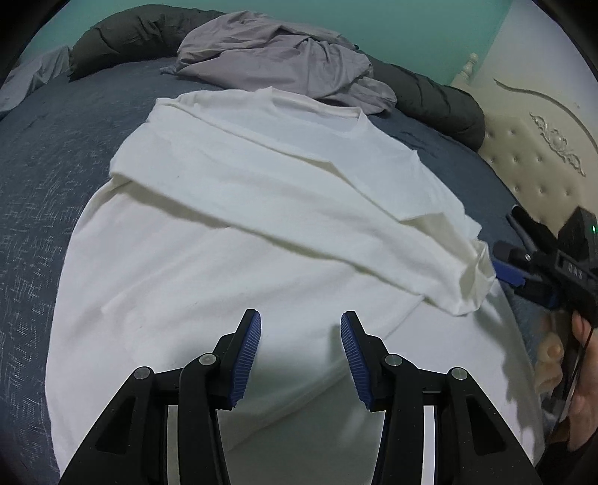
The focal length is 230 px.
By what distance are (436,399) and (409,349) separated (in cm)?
9.0

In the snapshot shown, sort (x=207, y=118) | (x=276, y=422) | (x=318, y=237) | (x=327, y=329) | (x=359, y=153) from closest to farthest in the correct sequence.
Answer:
(x=276, y=422) → (x=327, y=329) → (x=318, y=237) → (x=207, y=118) → (x=359, y=153)

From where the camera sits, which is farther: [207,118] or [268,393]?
[207,118]

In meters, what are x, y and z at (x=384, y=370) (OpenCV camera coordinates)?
(0.032, 0.043, 0.074)

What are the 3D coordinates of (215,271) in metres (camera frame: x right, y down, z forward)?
(-0.051, 0.009, 0.134)

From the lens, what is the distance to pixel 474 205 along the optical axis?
409 mm

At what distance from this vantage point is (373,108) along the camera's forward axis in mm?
498

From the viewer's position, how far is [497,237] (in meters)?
0.361

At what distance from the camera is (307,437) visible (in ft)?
0.315

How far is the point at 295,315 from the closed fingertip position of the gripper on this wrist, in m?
0.005

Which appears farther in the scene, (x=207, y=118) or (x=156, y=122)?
(x=207, y=118)

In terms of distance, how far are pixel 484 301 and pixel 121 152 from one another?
407 mm

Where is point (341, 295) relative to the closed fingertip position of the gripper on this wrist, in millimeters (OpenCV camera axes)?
(29, -8, 23)

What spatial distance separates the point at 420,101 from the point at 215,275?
3.190 feet

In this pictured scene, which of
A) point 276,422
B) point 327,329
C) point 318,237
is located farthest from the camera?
point 318,237

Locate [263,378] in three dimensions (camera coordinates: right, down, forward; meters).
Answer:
(-0.019, 0.065, 0.108)

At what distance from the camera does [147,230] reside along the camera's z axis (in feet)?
0.429

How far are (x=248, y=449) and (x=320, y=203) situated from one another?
17.6 cm

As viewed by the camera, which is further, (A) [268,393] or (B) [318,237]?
(B) [318,237]

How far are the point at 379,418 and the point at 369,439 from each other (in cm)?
1.6

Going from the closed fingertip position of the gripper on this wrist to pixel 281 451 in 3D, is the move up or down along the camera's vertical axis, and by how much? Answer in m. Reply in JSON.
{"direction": "down", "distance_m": 0.067}

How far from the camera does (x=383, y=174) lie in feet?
0.920

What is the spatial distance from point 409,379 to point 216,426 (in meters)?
0.066

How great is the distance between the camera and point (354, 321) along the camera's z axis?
0.359 ft

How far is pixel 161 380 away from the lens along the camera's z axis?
6.5cm

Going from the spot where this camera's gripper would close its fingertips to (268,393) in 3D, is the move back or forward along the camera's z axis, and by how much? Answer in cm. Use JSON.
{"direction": "back", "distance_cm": 2.7}

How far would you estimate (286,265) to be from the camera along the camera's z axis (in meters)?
0.152
